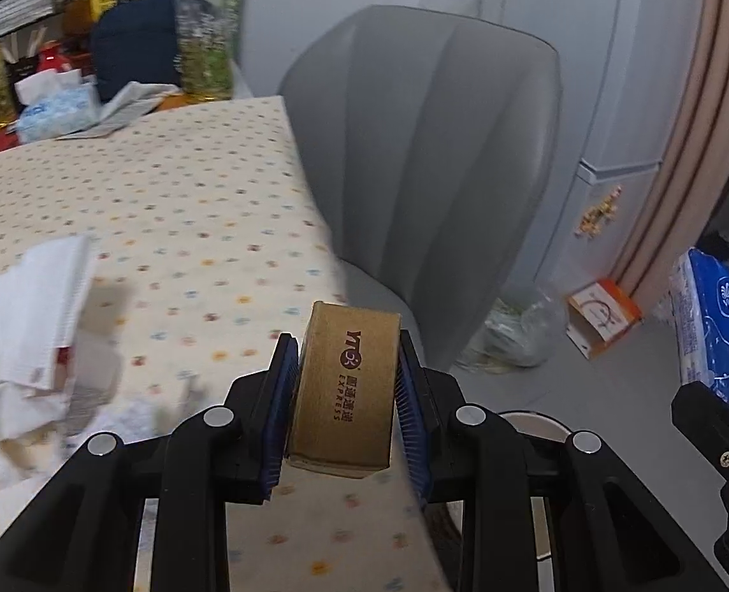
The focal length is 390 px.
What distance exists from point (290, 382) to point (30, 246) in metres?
0.339

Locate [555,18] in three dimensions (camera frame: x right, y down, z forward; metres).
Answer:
(0.493, -0.659, 0.703)

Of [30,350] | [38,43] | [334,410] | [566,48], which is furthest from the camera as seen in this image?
[566,48]

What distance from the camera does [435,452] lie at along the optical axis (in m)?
0.077

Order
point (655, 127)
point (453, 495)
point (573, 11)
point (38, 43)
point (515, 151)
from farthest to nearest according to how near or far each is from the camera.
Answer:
point (655, 127)
point (573, 11)
point (38, 43)
point (515, 151)
point (453, 495)

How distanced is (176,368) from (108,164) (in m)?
0.323

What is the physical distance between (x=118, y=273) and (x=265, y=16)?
0.865 metres

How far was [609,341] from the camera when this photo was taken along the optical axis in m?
1.094

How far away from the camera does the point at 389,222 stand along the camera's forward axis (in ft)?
2.140

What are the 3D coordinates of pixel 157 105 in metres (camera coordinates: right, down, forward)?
(-0.341, -0.307, 0.525)

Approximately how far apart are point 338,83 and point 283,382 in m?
0.605

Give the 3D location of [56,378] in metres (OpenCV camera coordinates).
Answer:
(-0.153, 0.048, 0.150)

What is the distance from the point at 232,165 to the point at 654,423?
1.347 metres

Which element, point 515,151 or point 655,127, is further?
point 655,127

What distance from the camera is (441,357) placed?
56.4cm

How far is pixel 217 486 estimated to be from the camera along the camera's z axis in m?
0.066

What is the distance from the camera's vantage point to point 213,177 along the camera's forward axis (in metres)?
0.364

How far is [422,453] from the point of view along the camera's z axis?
79 millimetres

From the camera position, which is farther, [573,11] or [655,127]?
[655,127]

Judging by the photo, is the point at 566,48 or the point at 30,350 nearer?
the point at 30,350

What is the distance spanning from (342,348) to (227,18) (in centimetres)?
59.6

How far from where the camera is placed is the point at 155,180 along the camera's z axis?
355 mm

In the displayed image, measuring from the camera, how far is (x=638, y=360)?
44.69 inches
